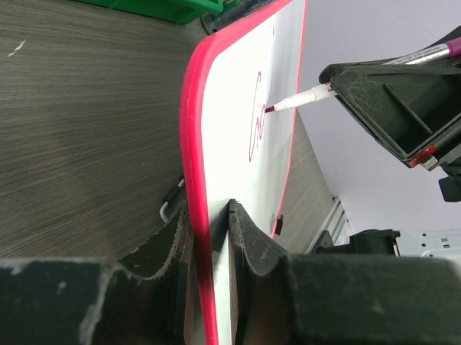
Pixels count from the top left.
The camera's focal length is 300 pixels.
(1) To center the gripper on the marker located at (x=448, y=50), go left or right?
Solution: The marker located at (x=448, y=50)? right.
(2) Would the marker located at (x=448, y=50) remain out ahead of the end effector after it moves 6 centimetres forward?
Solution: yes
